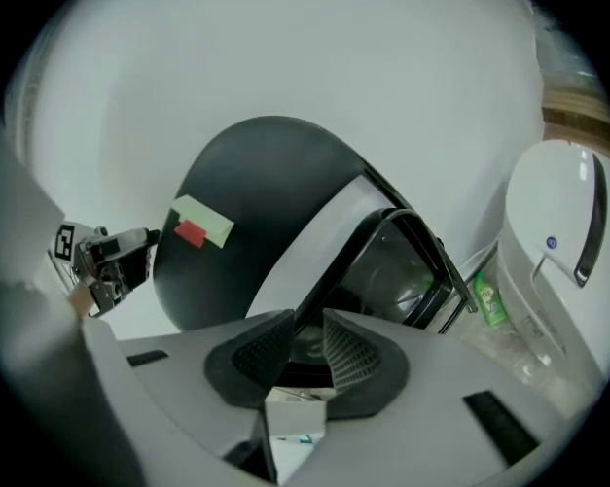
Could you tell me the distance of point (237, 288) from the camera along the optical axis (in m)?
0.22

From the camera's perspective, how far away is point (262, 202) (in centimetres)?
18.0

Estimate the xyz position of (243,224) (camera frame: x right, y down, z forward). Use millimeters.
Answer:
(-81, -25, 185)

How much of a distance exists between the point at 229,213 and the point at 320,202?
0.403 feet

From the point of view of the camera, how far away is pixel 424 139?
19.6cm

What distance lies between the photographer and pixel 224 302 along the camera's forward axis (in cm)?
22.0

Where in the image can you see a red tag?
(191, 234)

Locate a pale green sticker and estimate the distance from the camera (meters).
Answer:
(209, 220), 0.171 meters

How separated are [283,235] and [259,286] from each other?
0.304 ft

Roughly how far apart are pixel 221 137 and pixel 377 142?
24.3 centimetres

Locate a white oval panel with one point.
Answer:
[554,236]

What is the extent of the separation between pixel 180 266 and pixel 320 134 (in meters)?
0.28

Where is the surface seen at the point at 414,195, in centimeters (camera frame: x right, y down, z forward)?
(22.7, -9.7, 25.3)

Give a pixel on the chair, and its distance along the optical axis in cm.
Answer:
(275,169), 17.2 cm

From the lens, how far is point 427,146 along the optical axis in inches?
7.99

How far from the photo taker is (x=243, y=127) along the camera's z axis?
152 mm

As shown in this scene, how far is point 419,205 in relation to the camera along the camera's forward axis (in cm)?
26.4

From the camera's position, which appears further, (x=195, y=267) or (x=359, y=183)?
(x=359, y=183)

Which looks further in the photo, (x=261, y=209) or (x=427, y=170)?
(x=427, y=170)

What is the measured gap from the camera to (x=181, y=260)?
0.19 metres

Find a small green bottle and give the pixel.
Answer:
[486, 296]

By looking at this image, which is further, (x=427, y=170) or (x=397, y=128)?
(x=427, y=170)
